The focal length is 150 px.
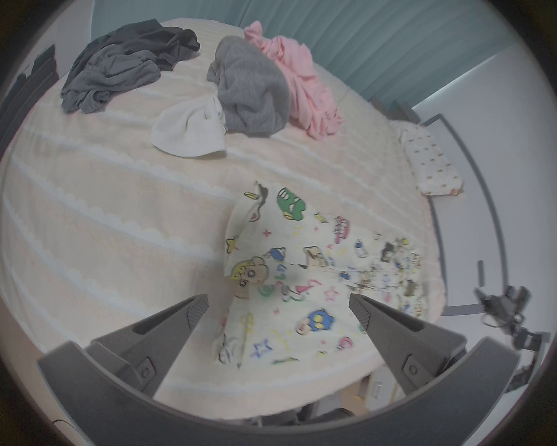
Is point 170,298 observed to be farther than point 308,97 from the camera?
No

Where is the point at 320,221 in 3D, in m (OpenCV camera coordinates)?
(0.063, -0.002, 0.218)

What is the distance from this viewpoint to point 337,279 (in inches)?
7.71

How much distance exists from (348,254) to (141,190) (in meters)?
0.321

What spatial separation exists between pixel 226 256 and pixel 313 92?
33.9 centimetres

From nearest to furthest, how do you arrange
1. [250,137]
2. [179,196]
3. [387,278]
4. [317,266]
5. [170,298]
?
[170,298] < [179,196] < [317,266] < [250,137] < [387,278]

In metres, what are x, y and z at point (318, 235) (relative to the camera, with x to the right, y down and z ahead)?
(0.059, 0.018, 0.212)

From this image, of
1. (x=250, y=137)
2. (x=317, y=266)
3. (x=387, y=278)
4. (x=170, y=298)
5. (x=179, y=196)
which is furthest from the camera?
(x=387, y=278)

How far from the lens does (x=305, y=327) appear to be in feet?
0.546

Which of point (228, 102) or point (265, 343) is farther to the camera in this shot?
point (228, 102)

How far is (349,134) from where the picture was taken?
0.412 m

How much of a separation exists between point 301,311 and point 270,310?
0.043m

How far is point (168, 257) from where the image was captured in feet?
0.448

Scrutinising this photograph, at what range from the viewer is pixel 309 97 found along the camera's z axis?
242mm

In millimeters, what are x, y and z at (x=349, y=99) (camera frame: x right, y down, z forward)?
(370, -641, 597)

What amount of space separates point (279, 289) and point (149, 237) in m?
0.157

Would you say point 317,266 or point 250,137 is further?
point 250,137

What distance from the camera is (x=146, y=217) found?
0.445 feet

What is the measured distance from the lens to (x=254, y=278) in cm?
15.5

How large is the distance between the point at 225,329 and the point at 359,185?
0.383m

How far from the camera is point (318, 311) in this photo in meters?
0.180

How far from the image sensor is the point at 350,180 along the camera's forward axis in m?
0.321

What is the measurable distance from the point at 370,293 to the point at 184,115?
0.413 m
